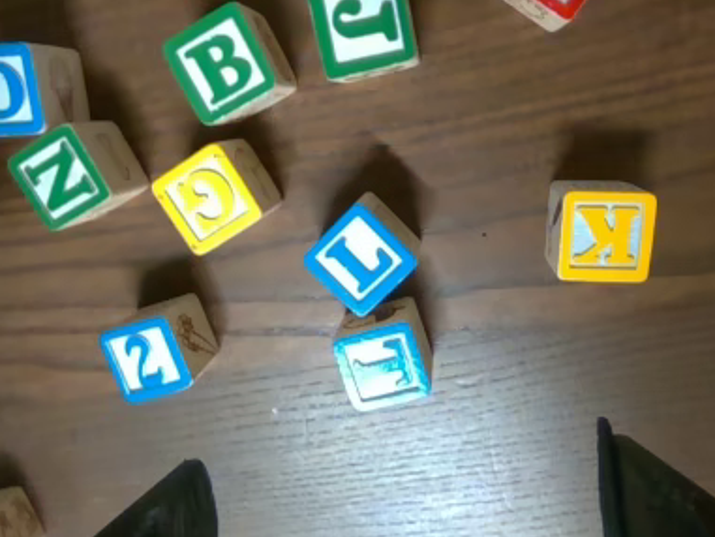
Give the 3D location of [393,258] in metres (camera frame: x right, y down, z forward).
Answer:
(0.013, -0.004, 0.210)

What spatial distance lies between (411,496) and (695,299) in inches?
5.69

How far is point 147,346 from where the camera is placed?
233 mm

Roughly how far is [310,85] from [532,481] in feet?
0.615

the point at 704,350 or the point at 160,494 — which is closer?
the point at 160,494

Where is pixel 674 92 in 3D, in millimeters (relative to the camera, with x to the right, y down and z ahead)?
(114, -63, 212)

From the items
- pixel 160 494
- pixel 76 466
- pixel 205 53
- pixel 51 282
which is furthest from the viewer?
pixel 76 466

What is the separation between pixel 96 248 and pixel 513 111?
17.7cm

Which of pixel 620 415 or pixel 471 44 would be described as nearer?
pixel 471 44

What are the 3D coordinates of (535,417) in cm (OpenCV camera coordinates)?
(7.5, 6.2, 25.0)

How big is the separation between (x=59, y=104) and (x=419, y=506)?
0.217m

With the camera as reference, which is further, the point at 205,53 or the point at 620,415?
the point at 620,415

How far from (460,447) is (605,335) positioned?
77mm

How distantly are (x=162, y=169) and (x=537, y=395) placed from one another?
0.581 feet

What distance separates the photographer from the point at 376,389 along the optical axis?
22.4 centimetres

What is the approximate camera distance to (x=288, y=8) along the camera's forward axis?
22.4 cm

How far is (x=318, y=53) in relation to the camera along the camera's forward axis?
0.226 meters

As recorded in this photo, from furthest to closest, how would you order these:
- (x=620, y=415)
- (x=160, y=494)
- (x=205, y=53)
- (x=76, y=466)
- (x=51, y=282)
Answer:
(x=76, y=466)
(x=51, y=282)
(x=620, y=415)
(x=205, y=53)
(x=160, y=494)

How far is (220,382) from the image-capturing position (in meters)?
0.267

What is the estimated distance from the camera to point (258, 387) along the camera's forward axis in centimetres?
26.5

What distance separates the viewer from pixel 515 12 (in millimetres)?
213

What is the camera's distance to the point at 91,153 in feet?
0.719

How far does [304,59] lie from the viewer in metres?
0.227
